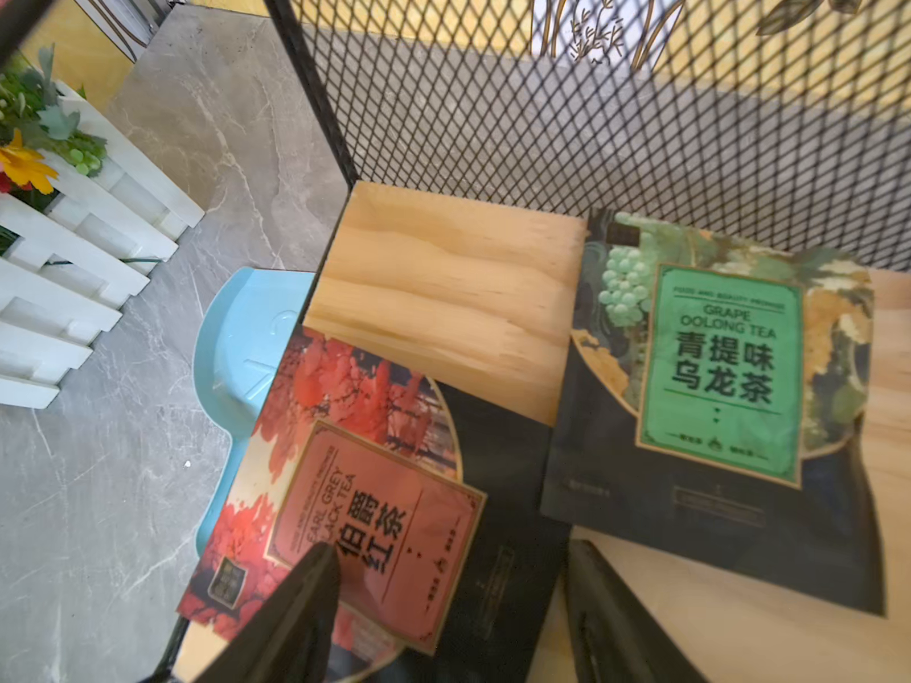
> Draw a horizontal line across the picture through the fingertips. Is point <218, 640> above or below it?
below
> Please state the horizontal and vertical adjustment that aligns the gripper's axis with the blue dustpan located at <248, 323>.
157 millimetres left, 35 millimetres down
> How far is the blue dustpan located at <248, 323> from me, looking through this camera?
303 millimetres
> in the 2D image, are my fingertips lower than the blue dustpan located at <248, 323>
yes
